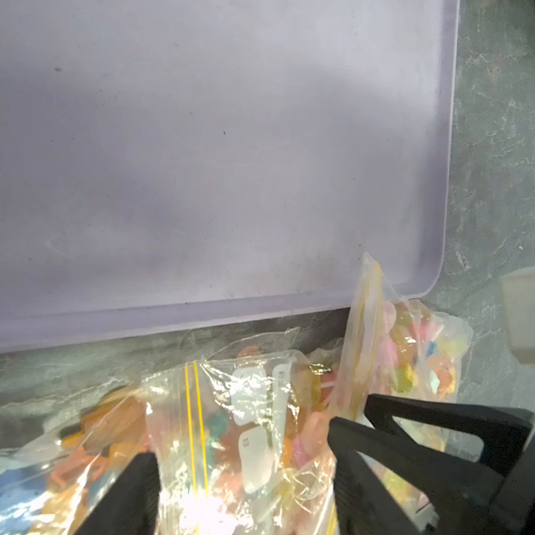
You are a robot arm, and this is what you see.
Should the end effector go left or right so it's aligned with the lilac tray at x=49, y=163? left
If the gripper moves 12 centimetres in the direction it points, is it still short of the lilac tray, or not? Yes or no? no
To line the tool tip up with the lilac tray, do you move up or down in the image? up
